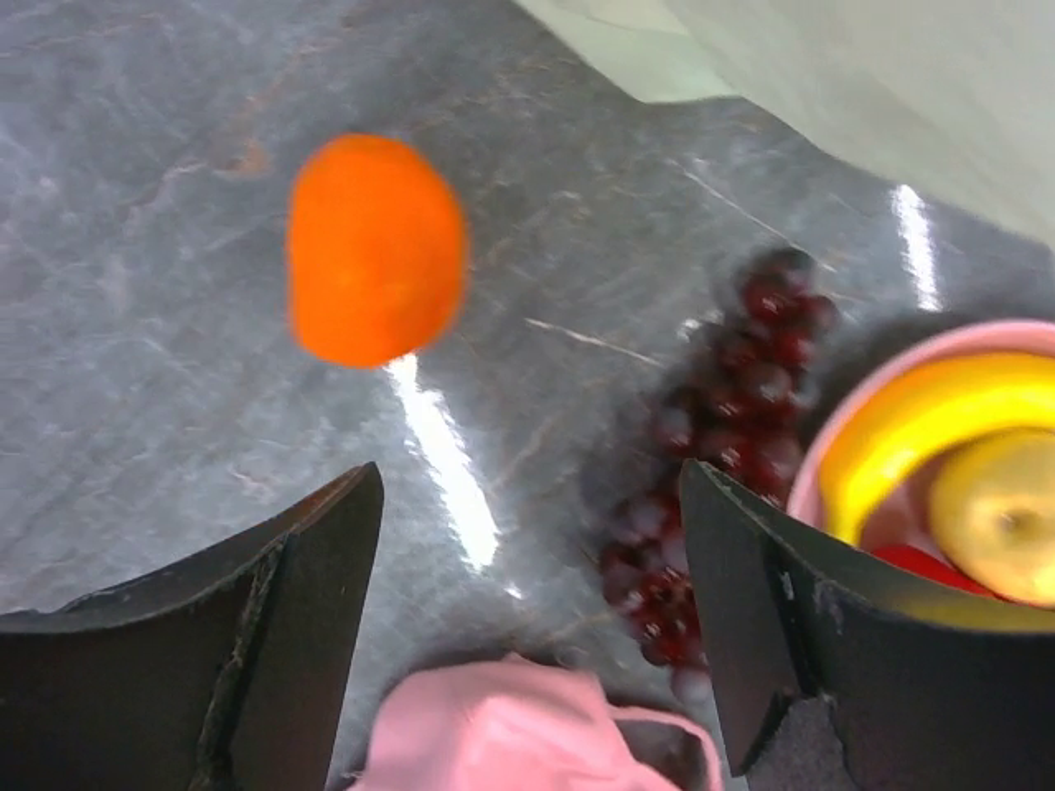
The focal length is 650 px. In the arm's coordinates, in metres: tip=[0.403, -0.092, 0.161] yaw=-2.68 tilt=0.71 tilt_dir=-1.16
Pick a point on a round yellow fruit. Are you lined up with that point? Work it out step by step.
Round yellow fruit: pixel (994, 490)
Going straight down, the gripper lands at: (520, 382)
Error right in the picture ≈ 0.196 m
Error up in the picture ≈ -0.040 m
Picture right, in the arm's axes = (cos(yaw), sin(yaw)) = (cos(-2.68), sin(-2.68)) = (-0.895, -0.445)
Picture up, in the arm's axes = (-sin(yaw), cos(yaw)) = (0.445, -0.895)
Move = error right × picture right + error up × picture up = 0.196 × (-0.895, -0.445) + (-0.040) × (0.445, -0.895) = (-0.193, -0.051) m
Goal = tip + move = (0.403, -0.092) + (-0.193, -0.051) = (0.210, -0.143) m
Length of the move = √((-0.193)² + (-0.051)²) = 0.200 m
Lined up (within 0.02 m)? 0.200 ≥ 0.02, so no
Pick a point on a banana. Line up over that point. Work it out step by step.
Banana: pixel (950, 402)
Going straight down, the gripper lands at: (520, 382)
Error right in the picture ≈ 0.183 m
Error up in the picture ≈ -0.006 m
Picture right, in the arm's axes = (cos(yaw), sin(yaw)) = (cos(-2.68), sin(-2.68)) = (-0.895, -0.445)
Picture up, in the arm's axes = (-sin(yaw), cos(yaw)) = (0.445, -0.895)
Move = error right × picture right + error up × picture up = 0.183 × (-0.895, -0.445) + (-0.006) × (0.445, -0.895) = (-0.166, -0.076) m
Goal = tip + move = (0.403, -0.092) + (-0.166, -0.076) = (0.237, -0.168) m
Length of the move = √((-0.166)² + (-0.076)²) = 0.183 m
Lined up to begin with (within 0.02 m)? 0.183 ≥ 0.02, so no
